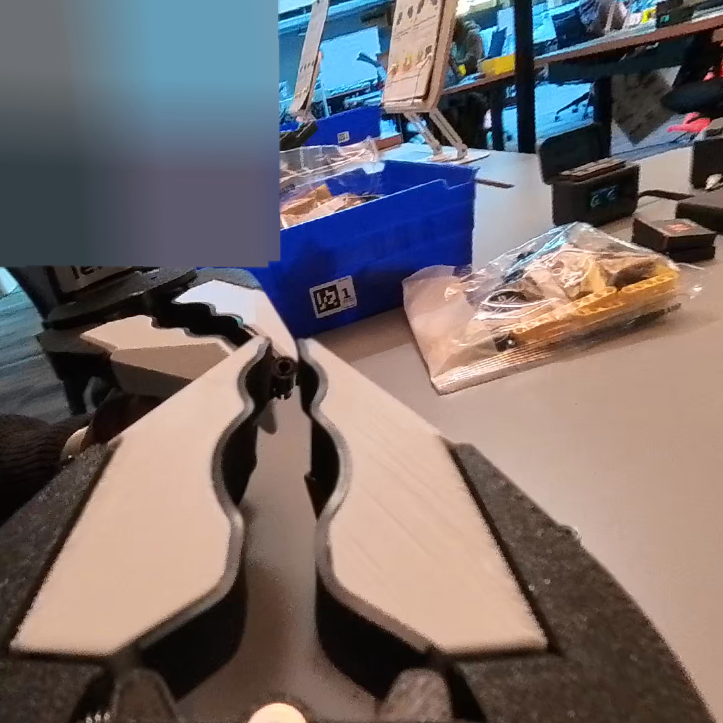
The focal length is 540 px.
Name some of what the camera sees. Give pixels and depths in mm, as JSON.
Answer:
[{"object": "blue bin", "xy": [388, 240], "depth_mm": 485}]

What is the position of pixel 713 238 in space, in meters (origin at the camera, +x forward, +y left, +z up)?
(0.472, -0.267, 0.091)

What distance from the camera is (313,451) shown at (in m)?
0.11

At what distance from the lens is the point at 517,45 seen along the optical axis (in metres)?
1.57

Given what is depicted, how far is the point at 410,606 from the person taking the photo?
0.07 meters

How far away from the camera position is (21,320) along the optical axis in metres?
3.66

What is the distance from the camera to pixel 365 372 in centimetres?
41.8

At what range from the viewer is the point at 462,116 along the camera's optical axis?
14.812ft

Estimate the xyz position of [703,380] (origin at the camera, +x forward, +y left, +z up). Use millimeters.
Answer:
(333, -187, -14)

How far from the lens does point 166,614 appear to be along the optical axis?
6.2cm

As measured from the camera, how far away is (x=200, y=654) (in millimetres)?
65
